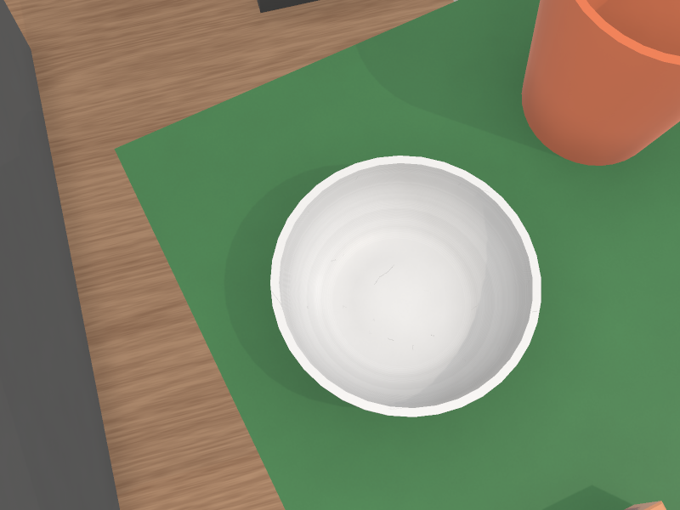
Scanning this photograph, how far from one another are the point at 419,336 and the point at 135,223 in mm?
879

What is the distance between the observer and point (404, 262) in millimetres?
353

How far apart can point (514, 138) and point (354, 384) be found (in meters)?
0.124

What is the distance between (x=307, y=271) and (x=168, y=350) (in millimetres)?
812

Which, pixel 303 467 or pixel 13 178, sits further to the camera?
pixel 13 178

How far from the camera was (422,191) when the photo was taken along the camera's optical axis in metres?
0.348

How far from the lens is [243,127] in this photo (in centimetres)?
37.3

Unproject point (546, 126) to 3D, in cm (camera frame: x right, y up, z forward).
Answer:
(8.1, 5.0, 36.0)

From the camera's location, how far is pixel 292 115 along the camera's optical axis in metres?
0.375

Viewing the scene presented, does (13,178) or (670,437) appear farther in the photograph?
(13,178)

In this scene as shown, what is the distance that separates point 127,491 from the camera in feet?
3.511

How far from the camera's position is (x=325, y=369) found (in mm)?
326

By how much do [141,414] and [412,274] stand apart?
2.664 feet

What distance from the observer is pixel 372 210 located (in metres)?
0.352

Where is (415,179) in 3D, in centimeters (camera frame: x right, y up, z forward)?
(2.8, 2.8, 34.4)

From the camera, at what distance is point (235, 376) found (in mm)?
342

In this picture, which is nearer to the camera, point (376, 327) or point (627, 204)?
point (376, 327)

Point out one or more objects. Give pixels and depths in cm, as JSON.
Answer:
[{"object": "bowl", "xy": [405, 286], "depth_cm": 35.0}]
